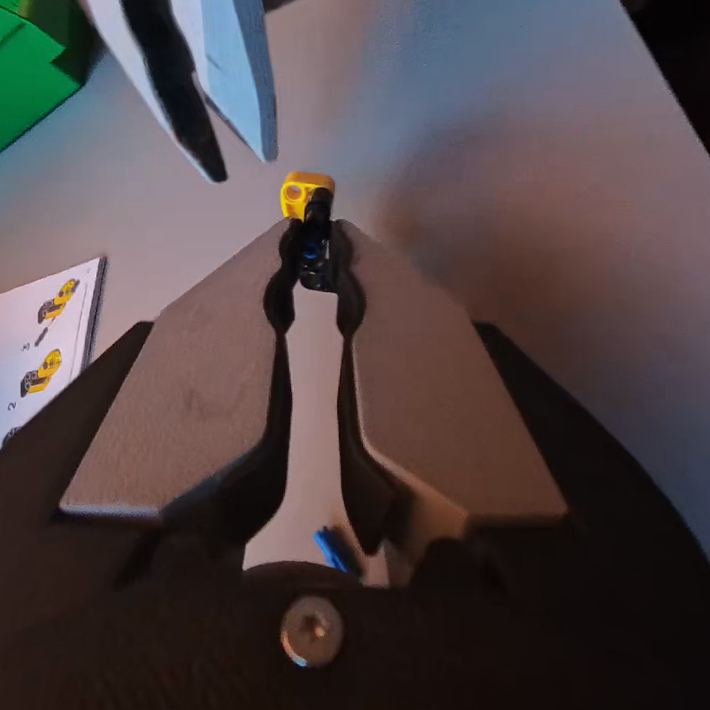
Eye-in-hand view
In the comparison between the surface at column 256, row 631 and the surface at column 624, row 476, the closer to the camera is the surface at column 256, row 631.
Measured in 3D, the distance from the surface at column 105, row 406 to the surface at column 624, row 476 is 74 mm.
Between the surface at column 243, row 309 and the surface at column 208, row 465, the lens is nearest to the surface at column 208, row 465.
The surface at column 256, row 631 and the surface at column 703, row 17 sit about 513 mm from each other.
The distance from the camera to the surface at column 105, row 406 comes out to 78 mm.
